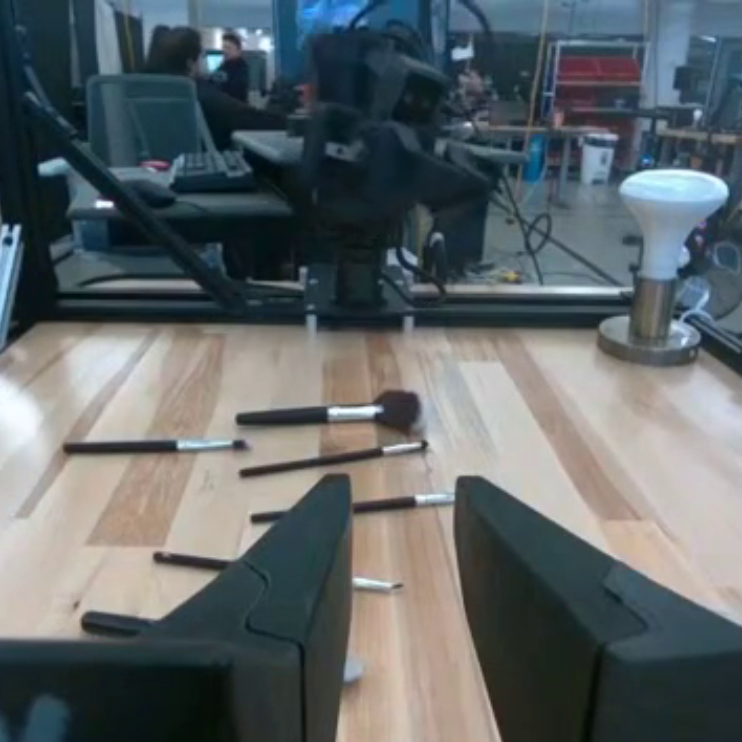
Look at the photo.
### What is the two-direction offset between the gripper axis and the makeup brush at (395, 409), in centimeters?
3.3 right, 15.5 down

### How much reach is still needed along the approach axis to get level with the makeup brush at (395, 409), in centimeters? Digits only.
40.1

